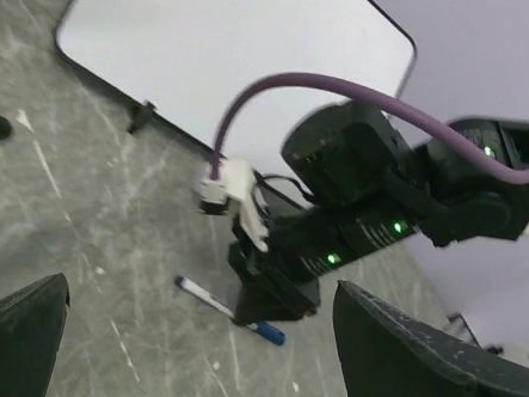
[request] Is the tool tip closer to the whiteboard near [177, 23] or the marker?
[reply] The marker.
